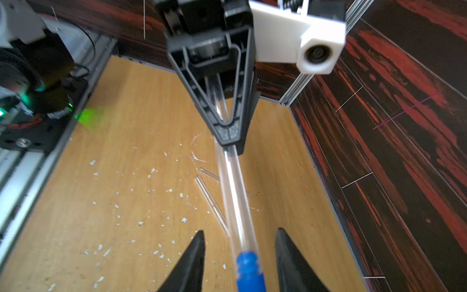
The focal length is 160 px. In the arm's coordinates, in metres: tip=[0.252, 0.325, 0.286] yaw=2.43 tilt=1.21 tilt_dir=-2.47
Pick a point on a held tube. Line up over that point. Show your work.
Held tube: at (233, 192)
Where the gripper would land: (237, 238)
Error right in the picture ≈ -0.005 m
Error up in the picture ≈ 0.023 m
Picture right, in the arm's axes = (cos(yaw), sin(yaw)) = (cos(2.43), sin(2.43)) = (-0.757, 0.653)
Picture up, in the arm's axes = (-sin(yaw), cos(yaw)) = (-0.653, -0.757)
Move = error right × picture right + error up × picture up = -0.005 × (-0.757, 0.653) + 0.023 × (-0.653, -0.757) = (-0.011, -0.021) m
New position = tip + move = (0.252, 0.325) + (-0.011, -0.021) = (0.241, 0.304) m
Distance to move = √((-0.011)² + (-0.021)²) = 0.024 m
Lined up before moving (within 0.02 m)? 0.024 ≥ 0.02, so no
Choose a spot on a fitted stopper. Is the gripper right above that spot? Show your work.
Fitted stopper: at (249, 267)
Where the gripper would land: (237, 238)
Error right in the picture ≈ 0.007 m
Error up in the picture ≈ -0.013 m
Picture right, in the arm's axes = (cos(yaw), sin(yaw)) = (cos(2.43), sin(2.43)) = (-0.757, 0.653)
Picture up, in the arm's axes = (-sin(yaw), cos(yaw)) = (-0.653, -0.757)
Move = error right × picture right + error up × picture up = 0.007 × (-0.757, 0.653) + (-0.013) × (-0.653, -0.757) = (0.003, 0.014) m
New position = tip + move = (0.252, 0.325) + (0.003, 0.014) = (0.255, 0.339) m
Distance to move = √(0.003² + 0.014²) = 0.014 m
Lined up (within 0.02 m)? 0.014 < 0.02, so yes
